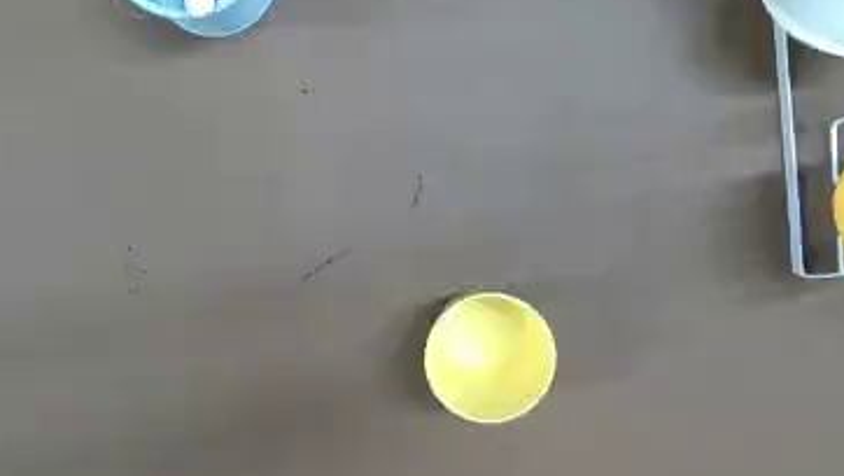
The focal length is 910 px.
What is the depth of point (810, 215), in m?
0.593
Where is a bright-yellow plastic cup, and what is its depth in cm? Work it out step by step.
Pixel: (488, 351)
Edge pixels: (425, 358), (556, 358)
Size in pixels = 556 - 425 = 131 px
Real size ≈ 7.7 cm
Distance = focal length * real size / size in pixels = 910 * 7.7 / 131 = 53.5 cm
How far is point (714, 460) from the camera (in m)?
0.612
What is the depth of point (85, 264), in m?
0.592
